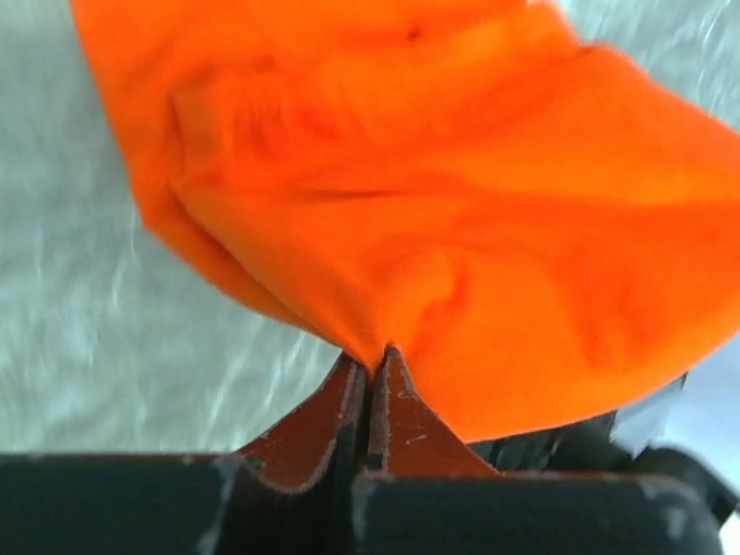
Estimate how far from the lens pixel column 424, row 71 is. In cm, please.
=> Roughly 26.3 centimetres
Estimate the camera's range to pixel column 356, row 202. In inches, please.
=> Roughly 8.3 inches
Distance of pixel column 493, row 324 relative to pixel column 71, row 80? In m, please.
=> Roughly 0.167 metres
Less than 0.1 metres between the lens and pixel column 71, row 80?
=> No
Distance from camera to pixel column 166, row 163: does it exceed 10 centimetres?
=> Yes
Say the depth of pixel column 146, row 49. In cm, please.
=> Roughly 21.5 centimetres
